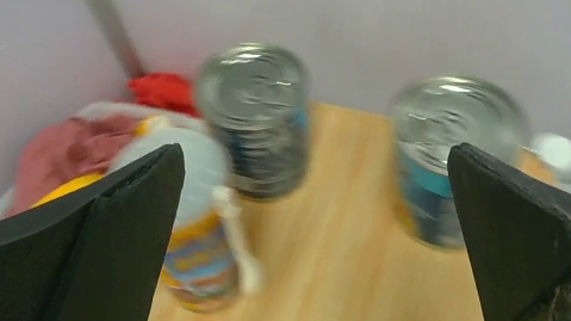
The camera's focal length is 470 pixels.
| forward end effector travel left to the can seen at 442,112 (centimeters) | 11 |
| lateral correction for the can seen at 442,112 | right |
